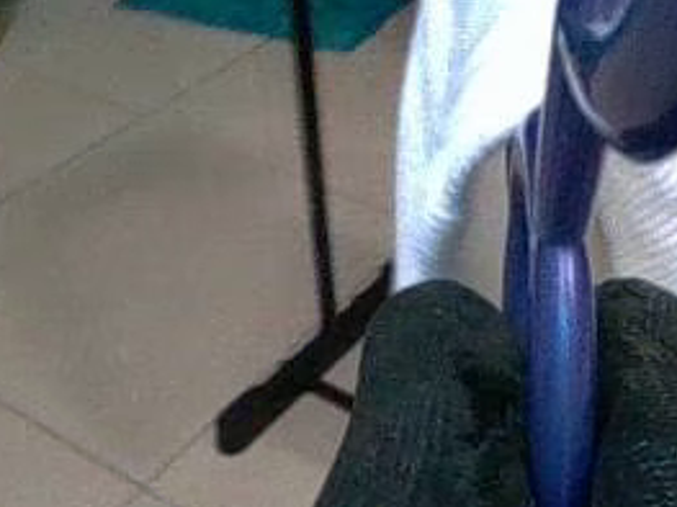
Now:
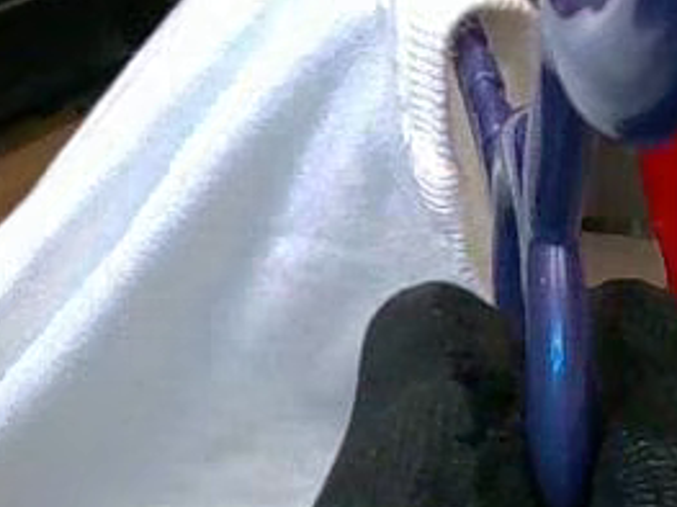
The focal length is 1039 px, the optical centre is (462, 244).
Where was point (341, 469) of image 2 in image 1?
on the gripper
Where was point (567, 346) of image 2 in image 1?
on the gripper
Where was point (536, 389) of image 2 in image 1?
on the gripper
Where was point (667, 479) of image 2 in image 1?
on the gripper
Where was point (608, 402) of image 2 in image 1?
on the gripper
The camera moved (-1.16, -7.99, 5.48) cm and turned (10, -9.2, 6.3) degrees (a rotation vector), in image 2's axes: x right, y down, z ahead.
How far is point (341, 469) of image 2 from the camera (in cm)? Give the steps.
Match in image 1: it moves with the camera, so can't triangulate
Depth ≈ 7.0 cm
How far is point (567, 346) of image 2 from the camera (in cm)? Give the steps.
Match in image 1: it moves with the camera, so can't triangulate
Depth ≈ 7.5 cm
